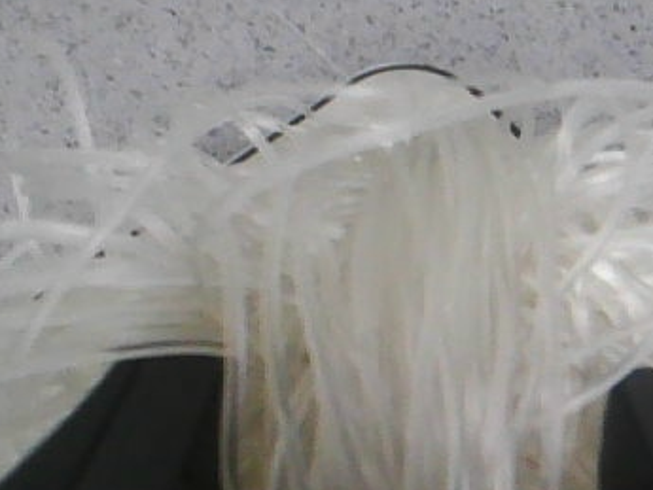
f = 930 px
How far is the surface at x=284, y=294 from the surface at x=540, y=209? ~3.8 centimeters
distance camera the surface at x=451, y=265 ~12.2 centimeters
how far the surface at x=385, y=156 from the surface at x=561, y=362 ~3.9 centimeters
